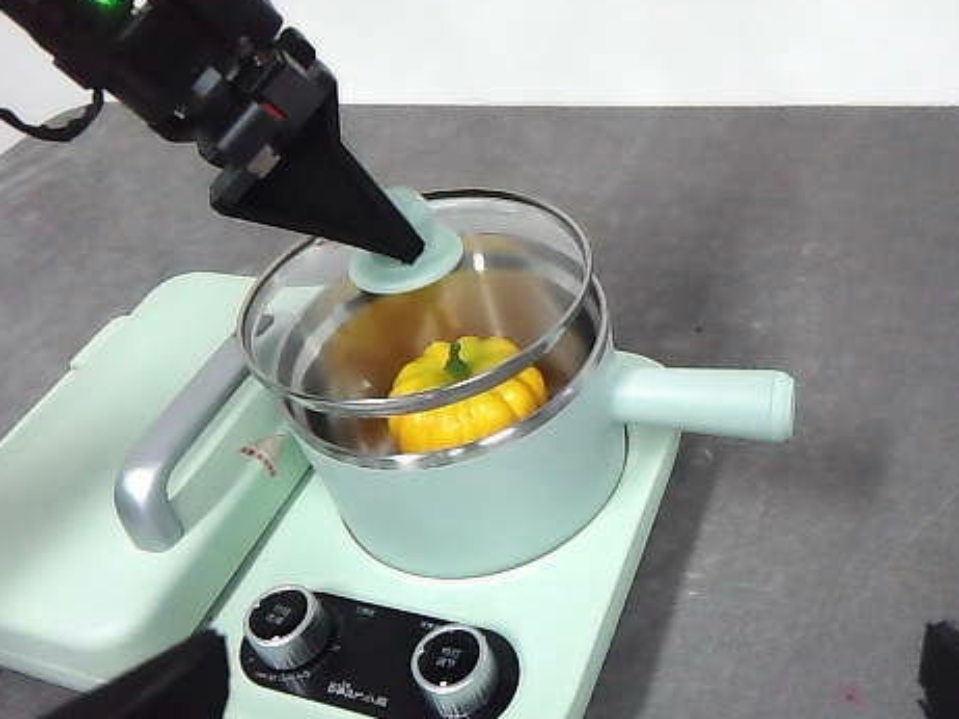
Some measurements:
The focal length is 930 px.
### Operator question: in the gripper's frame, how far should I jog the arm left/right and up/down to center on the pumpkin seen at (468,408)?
Left: 4.4 centimetres and down: 6.0 centimetres.

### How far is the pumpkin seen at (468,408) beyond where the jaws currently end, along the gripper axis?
Approximately 26.5 centimetres.

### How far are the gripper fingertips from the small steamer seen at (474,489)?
Approximately 27.9 centimetres.

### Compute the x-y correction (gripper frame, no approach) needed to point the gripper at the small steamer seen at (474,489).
Left: 4.3 centimetres and down: 9.5 centimetres.

